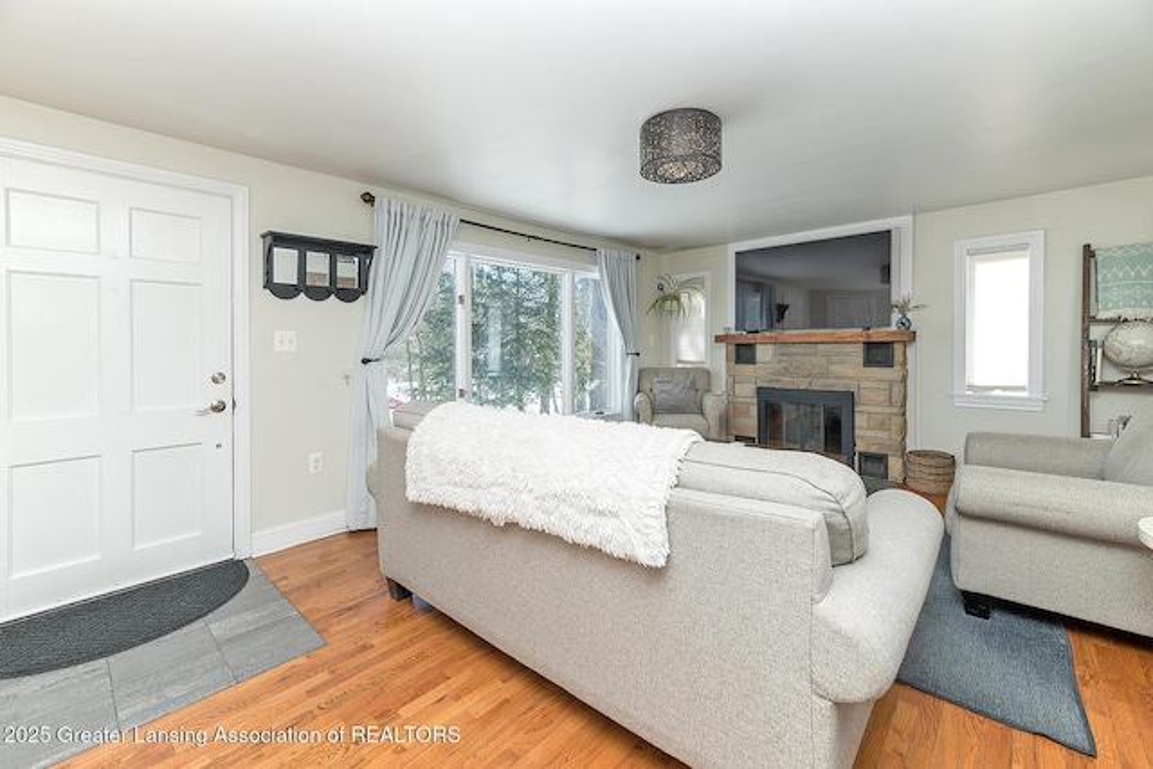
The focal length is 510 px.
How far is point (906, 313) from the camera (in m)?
4.191
